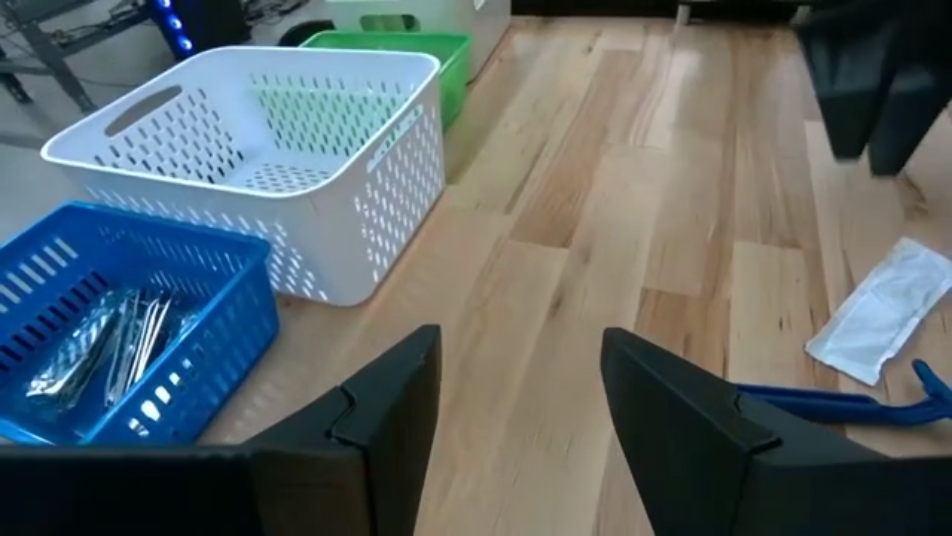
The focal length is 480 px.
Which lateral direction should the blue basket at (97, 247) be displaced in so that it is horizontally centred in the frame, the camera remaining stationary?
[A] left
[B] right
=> B
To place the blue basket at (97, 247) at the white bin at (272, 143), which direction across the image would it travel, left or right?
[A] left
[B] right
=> B
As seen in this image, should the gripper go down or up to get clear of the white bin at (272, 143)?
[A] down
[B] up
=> A
